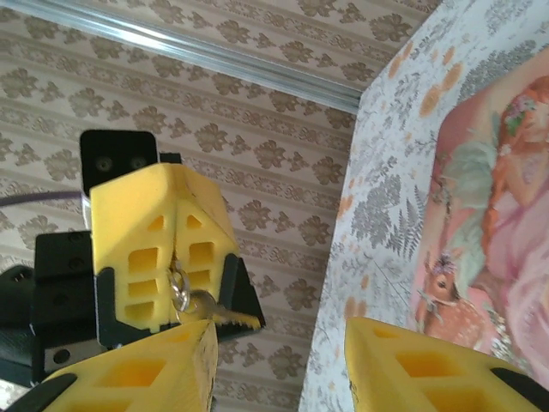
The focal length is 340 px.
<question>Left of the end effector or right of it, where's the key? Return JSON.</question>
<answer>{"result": "left"}</answer>
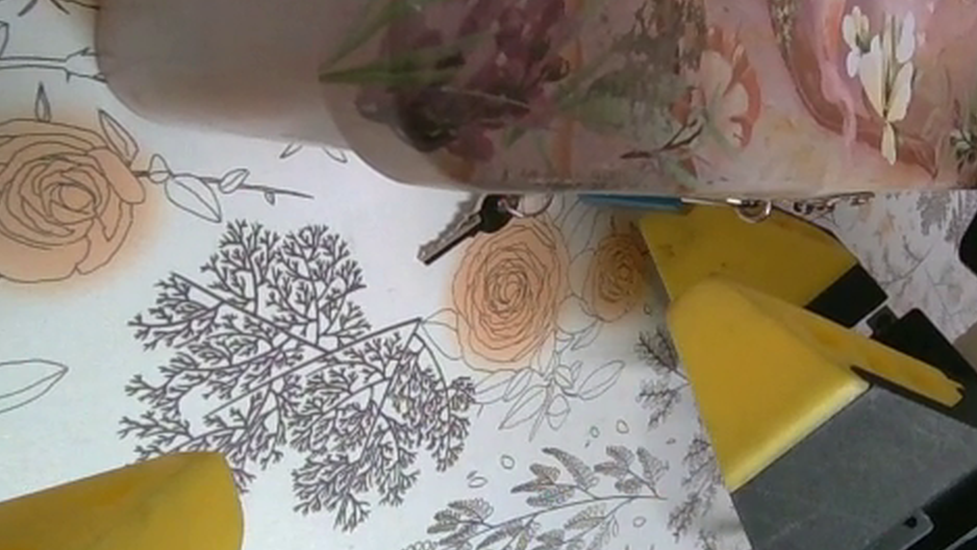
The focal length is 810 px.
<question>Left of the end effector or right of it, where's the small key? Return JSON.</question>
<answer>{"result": "left"}</answer>
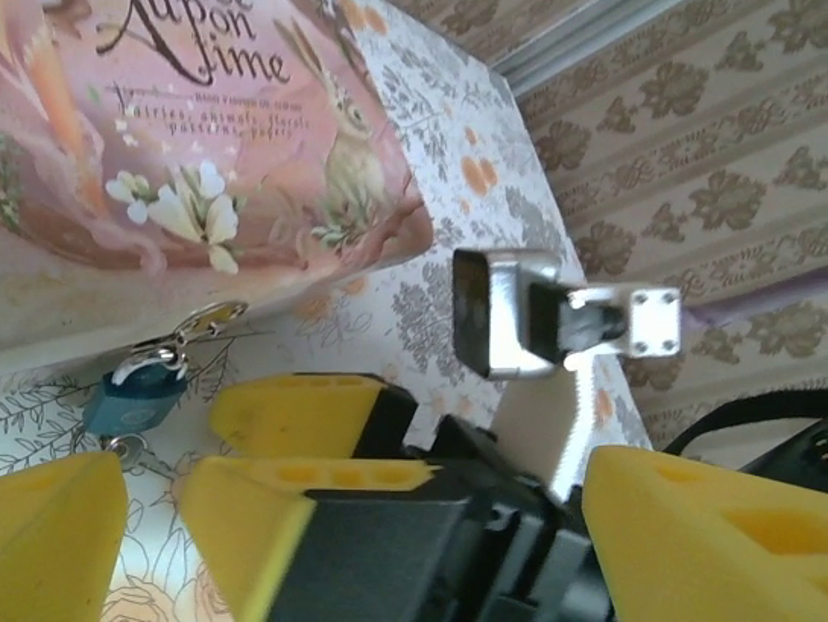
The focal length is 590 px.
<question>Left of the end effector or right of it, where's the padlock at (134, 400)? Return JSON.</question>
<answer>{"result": "left"}</answer>
